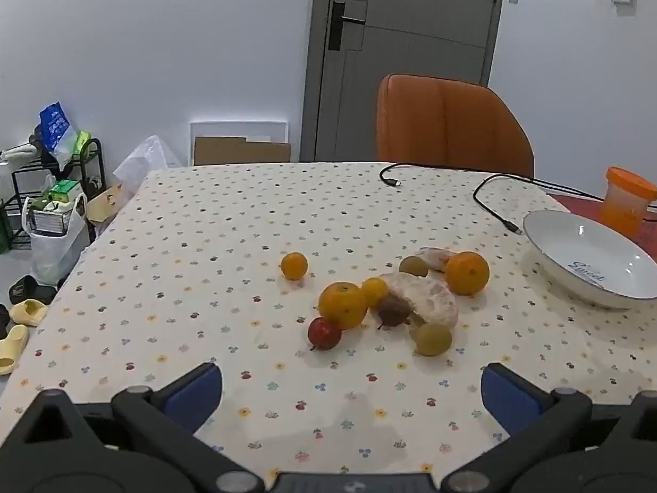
Input: Compared to 2 centimeters, is the green fruit at pixel <432, 339> wider?
Output: yes
Input: Depth-wise, the peeled citrus or the red fruit at pixel <324, 333>: which comes first? Reply in plain English.
Output: The red fruit is nearer the lens.
Input: Which sits closer to the camera, the lone small orange fruit at pixel <294, 266> or the green fruit at pixel <432, 339>, in this frame? Reply in plain English.
Output: The green fruit is the nearer one.
Input: Can you tell how far the empty white bowl is from the camera (cm)? Reply in plain English.
Output: 45.3 centimeters from the camera.
